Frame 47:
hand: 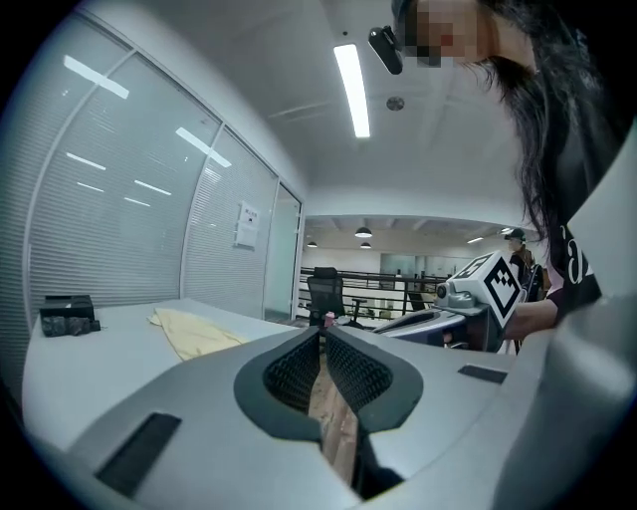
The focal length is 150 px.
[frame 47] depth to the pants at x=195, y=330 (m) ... 0.47
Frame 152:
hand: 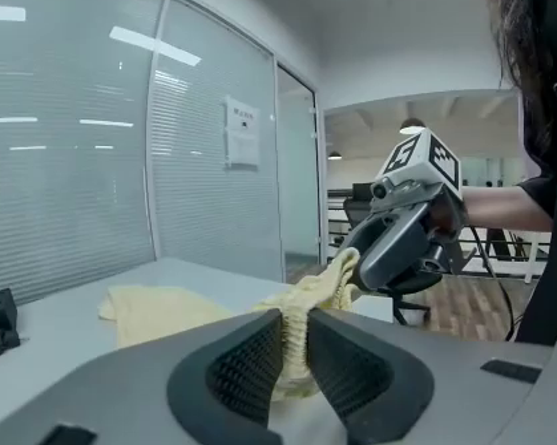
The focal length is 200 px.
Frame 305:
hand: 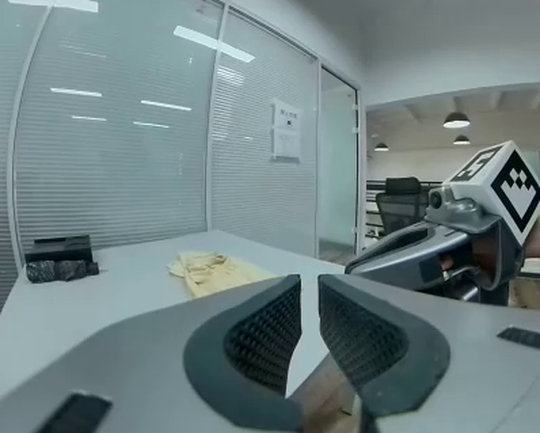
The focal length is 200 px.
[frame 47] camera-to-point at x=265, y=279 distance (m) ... 1.92
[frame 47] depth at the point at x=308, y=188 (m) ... 3.07
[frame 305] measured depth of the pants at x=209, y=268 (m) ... 0.68
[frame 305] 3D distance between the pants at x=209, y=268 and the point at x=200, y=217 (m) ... 0.66
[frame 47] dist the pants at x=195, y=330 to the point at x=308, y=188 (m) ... 3.14
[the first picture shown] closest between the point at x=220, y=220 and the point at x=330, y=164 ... point at x=220, y=220
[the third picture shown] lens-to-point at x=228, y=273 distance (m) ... 0.69
